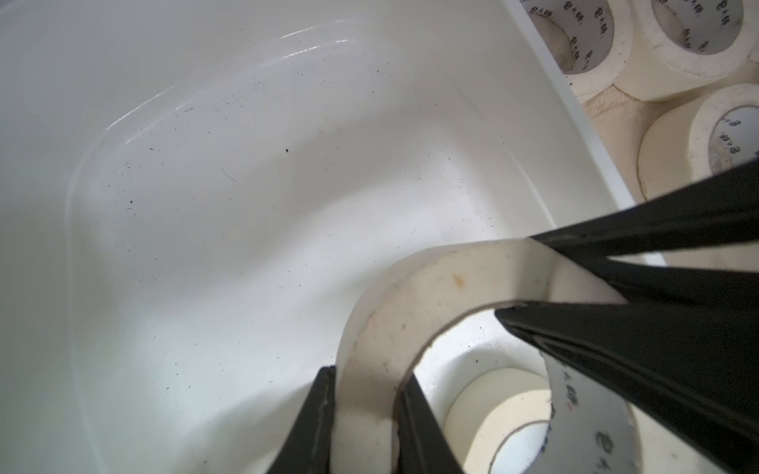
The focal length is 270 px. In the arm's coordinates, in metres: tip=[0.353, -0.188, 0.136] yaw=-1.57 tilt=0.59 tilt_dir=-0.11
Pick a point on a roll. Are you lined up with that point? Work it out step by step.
Roll: pixel (676, 23)
Spot straight below the gripper: (368, 380)
Error right in the image ~ 0.292 m
Error up in the image ~ 0.245 m
Image right, in the arm's axes = (cos(yaw), sin(yaw)) = (cos(-1.57), sin(-1.57)) = (0.001, -1.000)
Image up, in the arm's axes = (-sin(yaw), cos(yaw)) = (1.000, 0.001)
Move = error right * image right + error up * image up = 0.292 * (0.001, -1.000) + 0.245 * (1.000, 0.001) = (0.245, -0.292) m
Goal = tip + move = (0.353, -0.188) + (0.245, -0.292) = (0.598, -0.480) m
Length of the move = sqrt(0.245**2 + (-0.292)**2) = 0.381 m
Lined up (within 0.02 m)? 0.381 >= 0.02, so no
